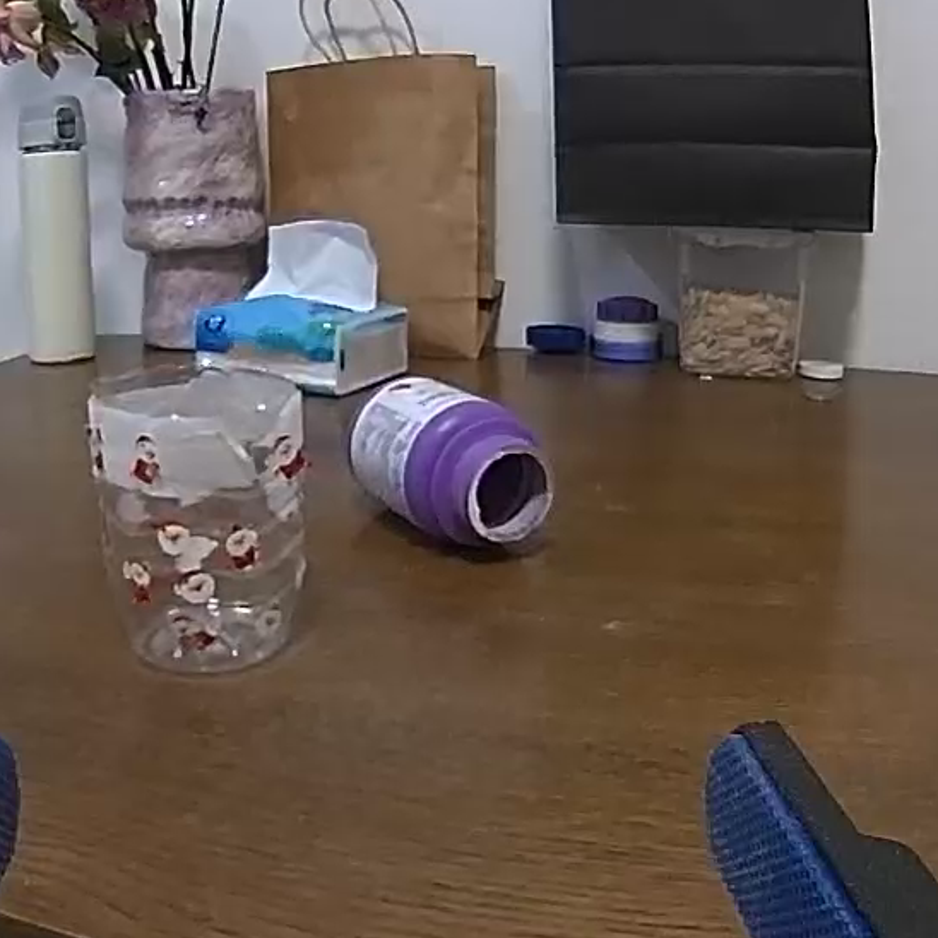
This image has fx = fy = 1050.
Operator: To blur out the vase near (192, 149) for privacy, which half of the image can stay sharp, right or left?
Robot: Right
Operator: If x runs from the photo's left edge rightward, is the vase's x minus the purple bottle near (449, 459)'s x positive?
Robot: No
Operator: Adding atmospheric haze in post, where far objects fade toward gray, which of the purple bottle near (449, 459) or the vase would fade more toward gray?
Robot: The vase
